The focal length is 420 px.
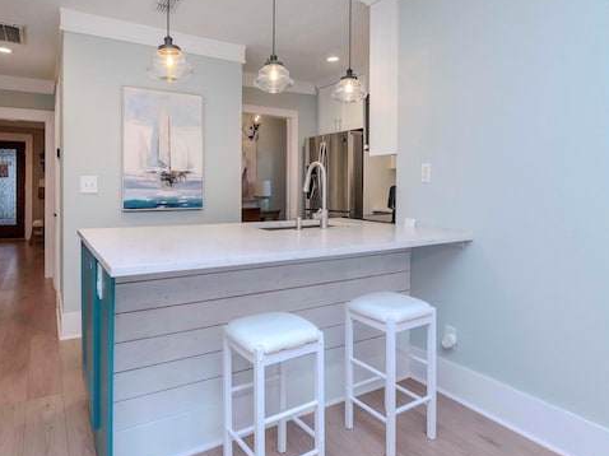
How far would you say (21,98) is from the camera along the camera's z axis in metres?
4.76

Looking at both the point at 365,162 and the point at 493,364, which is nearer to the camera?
the point at 493,364

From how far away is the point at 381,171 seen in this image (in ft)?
14.9

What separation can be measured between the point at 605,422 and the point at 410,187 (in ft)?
4.72

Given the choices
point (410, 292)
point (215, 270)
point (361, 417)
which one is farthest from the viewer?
point (410, 292)

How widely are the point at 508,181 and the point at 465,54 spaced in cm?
74

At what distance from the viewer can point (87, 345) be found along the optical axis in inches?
83.4

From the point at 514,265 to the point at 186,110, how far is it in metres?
2.76

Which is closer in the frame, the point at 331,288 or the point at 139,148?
the point at 331,288

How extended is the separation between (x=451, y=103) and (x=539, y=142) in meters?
0.55

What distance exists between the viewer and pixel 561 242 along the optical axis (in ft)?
6.34

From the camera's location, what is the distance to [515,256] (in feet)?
6.95

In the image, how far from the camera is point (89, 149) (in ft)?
10.3

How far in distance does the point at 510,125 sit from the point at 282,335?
151cm

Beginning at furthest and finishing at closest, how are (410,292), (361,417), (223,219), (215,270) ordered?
(223,219), (410,292), (361,417), (215,270)

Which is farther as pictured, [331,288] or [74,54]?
[74,54]

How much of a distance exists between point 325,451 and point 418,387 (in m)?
0.87

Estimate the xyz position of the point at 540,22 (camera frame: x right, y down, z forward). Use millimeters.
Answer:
(1081, -947, 1938)

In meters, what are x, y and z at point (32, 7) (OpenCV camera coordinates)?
(-1.98, -1.61, 2.83)

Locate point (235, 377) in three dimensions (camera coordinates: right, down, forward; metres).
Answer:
(-0.32, 0.69, 1.95)

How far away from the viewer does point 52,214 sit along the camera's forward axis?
203 inches

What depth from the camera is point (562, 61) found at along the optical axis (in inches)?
73.8

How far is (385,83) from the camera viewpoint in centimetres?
279
